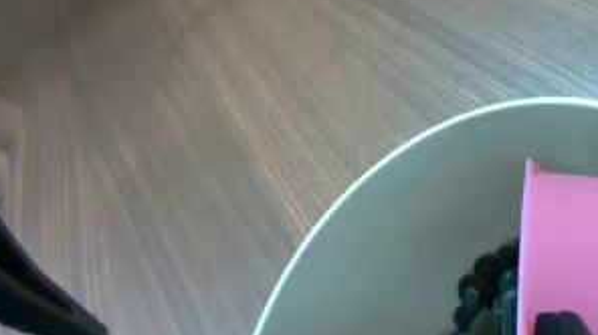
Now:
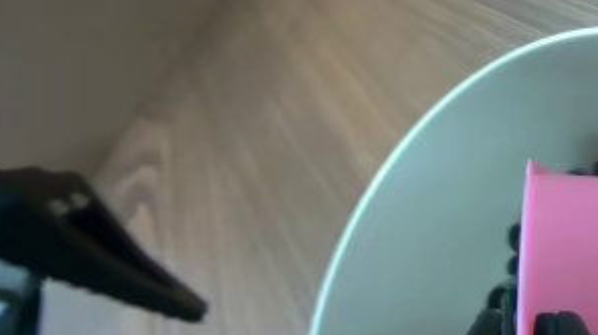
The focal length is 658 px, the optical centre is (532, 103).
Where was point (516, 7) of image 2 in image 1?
[451, 39]
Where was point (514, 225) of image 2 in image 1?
[453, 273]
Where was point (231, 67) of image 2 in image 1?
[113, 52]
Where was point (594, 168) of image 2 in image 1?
hidden
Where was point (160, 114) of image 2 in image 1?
[17, 91]
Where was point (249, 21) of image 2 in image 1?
[140, 4]
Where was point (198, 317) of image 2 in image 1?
out of view
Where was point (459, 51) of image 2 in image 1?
[386, 75]
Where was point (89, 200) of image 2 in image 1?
out of view
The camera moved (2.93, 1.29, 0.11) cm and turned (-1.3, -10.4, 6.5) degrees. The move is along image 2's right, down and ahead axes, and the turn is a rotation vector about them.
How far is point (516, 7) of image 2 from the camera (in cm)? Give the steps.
Match in image 1: (451, 39)
Lens distortion: small
Corrected for the turn = (451, 39) rotated by (1.3, 10.4, -6.5) degrees = (563, 27)
Parallax in x = 563 - 516 = 47 px
Pixels from centre = 563 - 532 = 31 px
Depth = (focal length * move right - pixels from centre * move ahead) / parallax = (658 * 2.93 - 31 * 0.11) / 47 = (1927.94 - 3.41) / 47 = 1924.53 / 47 = 40.9 cm
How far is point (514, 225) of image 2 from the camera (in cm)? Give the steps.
Match in image 1: (453, 273)
Lens distortion: small
Corrected for the turn = (453, 273) rotated by (1.3, 10.4, -6.5) degrees = (591, 258)
Parallax in x = 591 - 514 = 77 px
Pixels from centre = 591 - 532 = 59 px
Depth = (focal length * move right - pixels from centre * move ahead) / parallax = (658 * 2.93 - 59 * 0.11) / 77 = (1927.94 - 6.49) / 77 = 1921.45 / 77 = 25.0 cm
